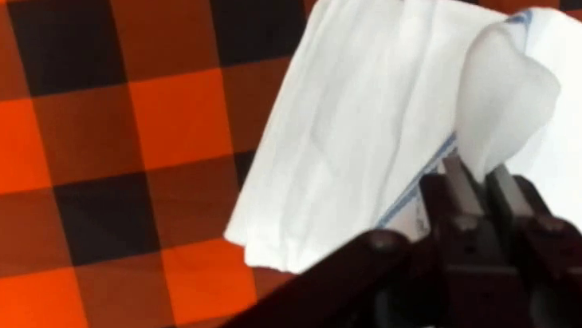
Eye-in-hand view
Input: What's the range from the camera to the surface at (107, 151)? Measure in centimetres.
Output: 27.8cm
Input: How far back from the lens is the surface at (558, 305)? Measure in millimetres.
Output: 105mm
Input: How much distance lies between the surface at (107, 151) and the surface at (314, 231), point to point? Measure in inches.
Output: 4.0in
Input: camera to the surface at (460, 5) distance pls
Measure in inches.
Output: 9.9in
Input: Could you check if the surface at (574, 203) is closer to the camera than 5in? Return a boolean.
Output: False
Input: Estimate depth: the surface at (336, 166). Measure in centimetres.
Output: 27.3cm
